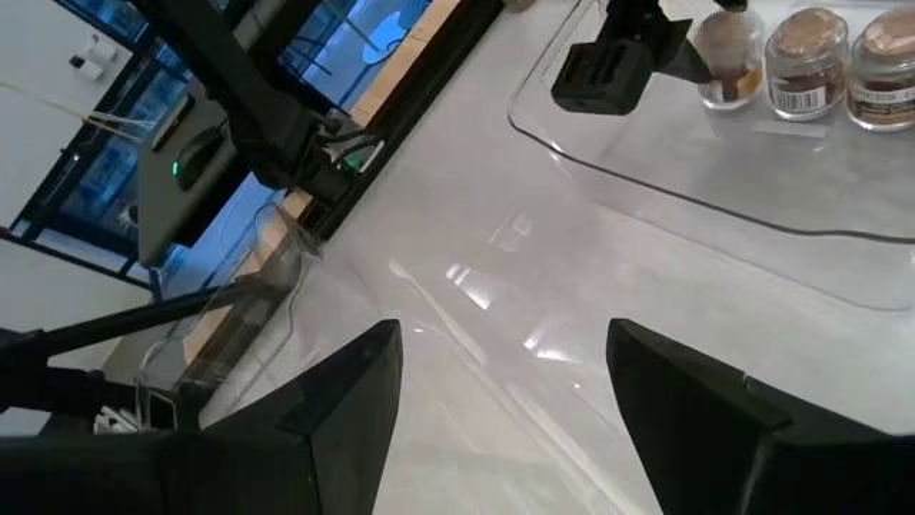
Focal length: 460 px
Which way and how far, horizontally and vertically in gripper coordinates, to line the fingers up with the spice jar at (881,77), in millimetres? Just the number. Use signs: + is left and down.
-210, -61

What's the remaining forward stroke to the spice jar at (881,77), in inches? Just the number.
6.6

